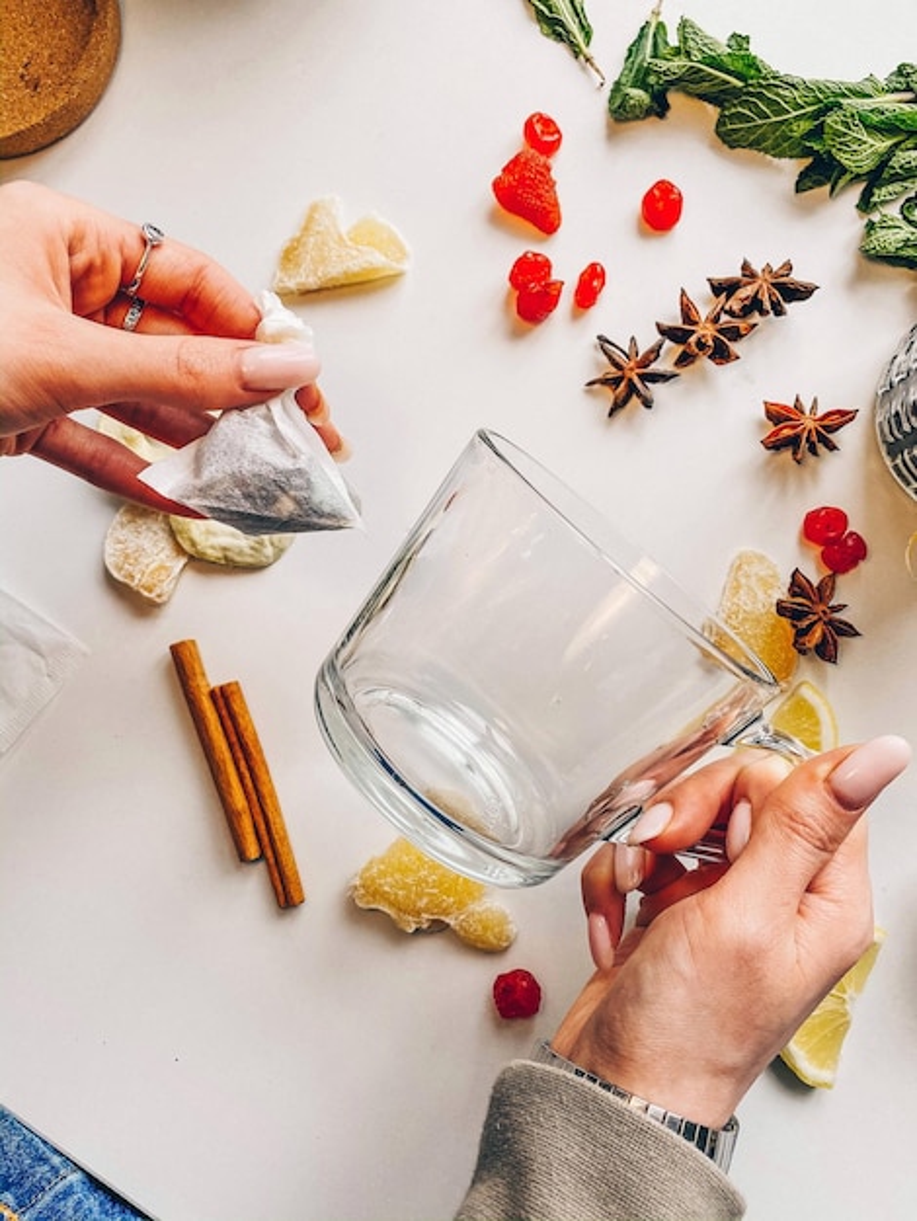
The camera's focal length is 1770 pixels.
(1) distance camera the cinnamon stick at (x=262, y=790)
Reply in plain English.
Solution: I'd estimate 0.547m.
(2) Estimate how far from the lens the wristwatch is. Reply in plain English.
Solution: It's roughly 0.437m from the lens.
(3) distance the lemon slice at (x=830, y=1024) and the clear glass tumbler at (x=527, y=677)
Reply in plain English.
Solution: About 0.155m apart.
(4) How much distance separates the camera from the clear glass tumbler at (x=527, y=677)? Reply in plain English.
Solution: 0.461m, roughly.
